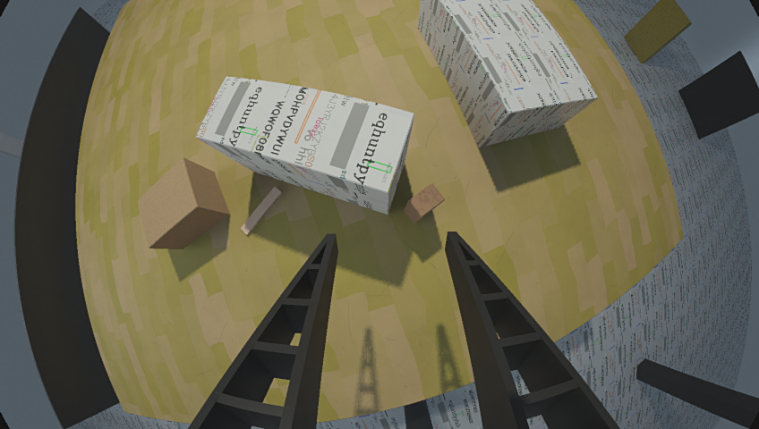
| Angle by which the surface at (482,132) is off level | 90° |
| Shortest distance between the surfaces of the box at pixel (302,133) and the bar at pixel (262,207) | 8mm |
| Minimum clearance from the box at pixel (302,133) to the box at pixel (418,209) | 14mm |
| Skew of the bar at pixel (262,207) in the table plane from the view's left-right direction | 49° |
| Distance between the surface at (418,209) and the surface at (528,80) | 160mm |
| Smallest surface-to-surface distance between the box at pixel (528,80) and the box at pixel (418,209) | 86mm |
